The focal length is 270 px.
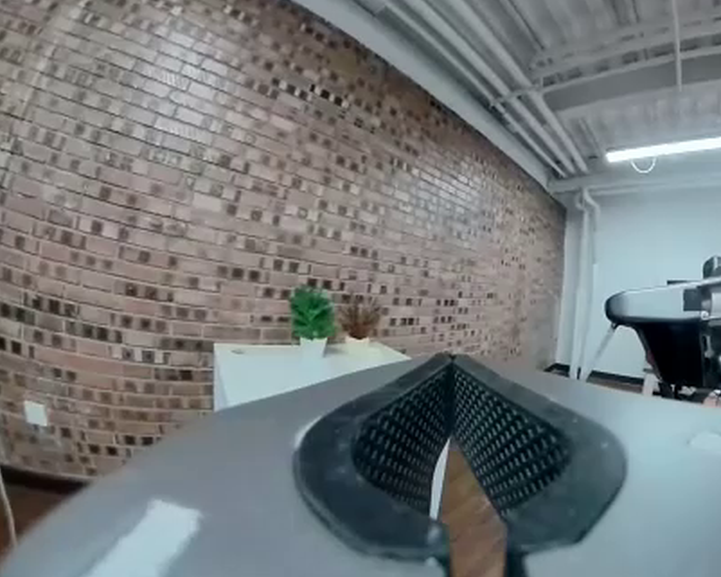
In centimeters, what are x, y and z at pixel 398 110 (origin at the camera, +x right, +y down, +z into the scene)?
(17.1, -103.8, 137.4)

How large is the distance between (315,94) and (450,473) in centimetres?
219.1

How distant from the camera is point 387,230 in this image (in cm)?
147.2

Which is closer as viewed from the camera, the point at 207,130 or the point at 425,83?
the point at 207,130

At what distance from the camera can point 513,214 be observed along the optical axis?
7.048 ft

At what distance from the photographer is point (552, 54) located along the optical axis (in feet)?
3.734

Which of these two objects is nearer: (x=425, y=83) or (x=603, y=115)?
(x=425, y=83)

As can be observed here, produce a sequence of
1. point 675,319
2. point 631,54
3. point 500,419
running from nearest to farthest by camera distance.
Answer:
point 500,419 < point 675,319 < point 631,54

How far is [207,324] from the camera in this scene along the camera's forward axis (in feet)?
3.598

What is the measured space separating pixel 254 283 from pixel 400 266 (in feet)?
2.533

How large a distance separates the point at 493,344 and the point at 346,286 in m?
1.509

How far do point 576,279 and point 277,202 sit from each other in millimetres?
3655

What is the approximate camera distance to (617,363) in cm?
237.7

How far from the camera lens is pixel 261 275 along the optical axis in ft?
3.875

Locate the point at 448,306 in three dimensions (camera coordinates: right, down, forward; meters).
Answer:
(0.589, 0.136, 1.803)

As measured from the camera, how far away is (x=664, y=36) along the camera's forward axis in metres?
0.451

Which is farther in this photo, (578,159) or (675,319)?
(578,159)

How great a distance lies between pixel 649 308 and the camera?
5.26 inches

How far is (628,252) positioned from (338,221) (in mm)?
3370

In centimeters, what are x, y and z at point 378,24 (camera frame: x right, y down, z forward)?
(-1.0, -156.2, 118.4)

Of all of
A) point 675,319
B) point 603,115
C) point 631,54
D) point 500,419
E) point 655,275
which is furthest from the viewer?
point 655,275

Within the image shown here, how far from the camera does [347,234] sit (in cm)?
135.4

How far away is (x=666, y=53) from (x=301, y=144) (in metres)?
2.570
